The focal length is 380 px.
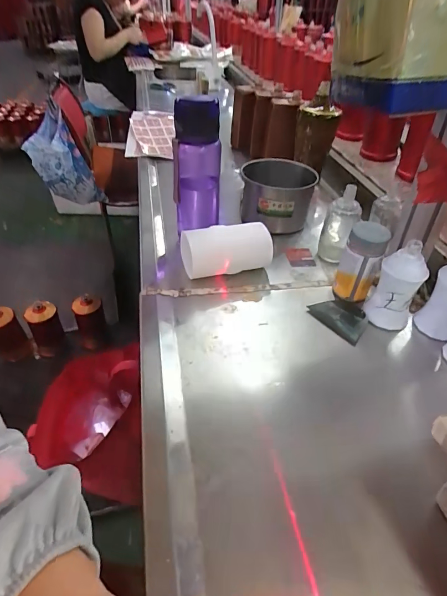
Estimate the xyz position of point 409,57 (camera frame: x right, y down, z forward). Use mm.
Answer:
(164, -212, 334)

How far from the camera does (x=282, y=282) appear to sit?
58.5 centimetres

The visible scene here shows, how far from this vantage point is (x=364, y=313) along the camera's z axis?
522 millimetres

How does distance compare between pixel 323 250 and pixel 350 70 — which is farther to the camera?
pixel 323 250

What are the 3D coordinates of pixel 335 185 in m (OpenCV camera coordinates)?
(0.271, -0.272, 0.914)

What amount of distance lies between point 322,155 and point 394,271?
18.76 inches

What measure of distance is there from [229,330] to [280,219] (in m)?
0.276

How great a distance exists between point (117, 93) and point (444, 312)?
7.104 feet

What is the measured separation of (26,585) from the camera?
0.217 meters

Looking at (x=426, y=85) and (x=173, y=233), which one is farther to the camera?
(x=173, y=233)

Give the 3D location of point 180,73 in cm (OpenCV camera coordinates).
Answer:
(-21.1, -111.1, 187.3)

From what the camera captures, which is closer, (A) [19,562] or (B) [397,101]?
(A) [19,562]

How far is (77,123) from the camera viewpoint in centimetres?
157.3

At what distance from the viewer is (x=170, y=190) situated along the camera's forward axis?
102.1 centimetres

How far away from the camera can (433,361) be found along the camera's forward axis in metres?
0.481

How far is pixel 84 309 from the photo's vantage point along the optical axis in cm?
115.7

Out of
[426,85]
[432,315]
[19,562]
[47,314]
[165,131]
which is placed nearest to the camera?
[19,562]

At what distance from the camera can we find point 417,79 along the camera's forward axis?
333mm

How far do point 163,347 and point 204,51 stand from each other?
2.094m

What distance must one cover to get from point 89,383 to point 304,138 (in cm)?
72.4

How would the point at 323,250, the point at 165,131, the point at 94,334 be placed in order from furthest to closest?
the point at 94,334 → the point at 165,131 → the point at 323,250

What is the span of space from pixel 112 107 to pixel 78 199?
1178mm

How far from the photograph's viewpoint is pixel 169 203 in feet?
3.464
